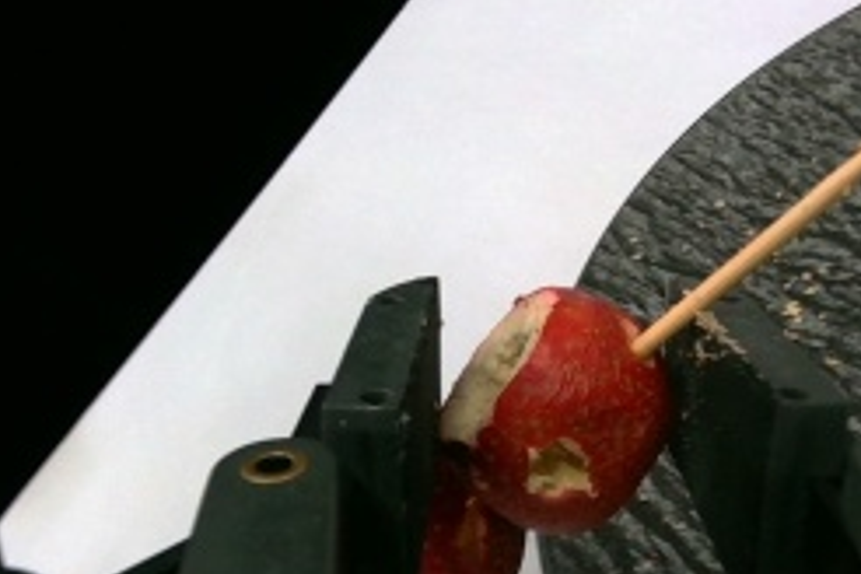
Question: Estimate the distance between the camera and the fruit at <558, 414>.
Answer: 9 centimetres

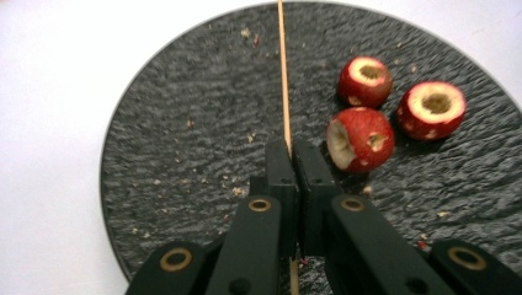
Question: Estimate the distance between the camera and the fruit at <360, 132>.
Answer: 11 centimetres

